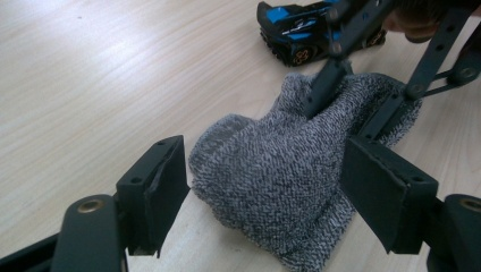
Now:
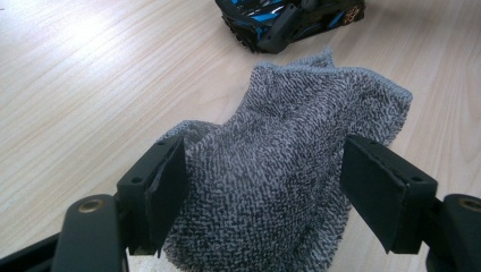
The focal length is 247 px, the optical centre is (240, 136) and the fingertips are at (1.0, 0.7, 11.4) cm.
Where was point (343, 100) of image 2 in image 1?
[359, 98]
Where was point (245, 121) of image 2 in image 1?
[278, 118]
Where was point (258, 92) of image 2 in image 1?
[288, 96]
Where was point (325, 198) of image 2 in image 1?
[334, 195]
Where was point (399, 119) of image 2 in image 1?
[411, 115]
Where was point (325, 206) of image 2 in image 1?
[334, 202]
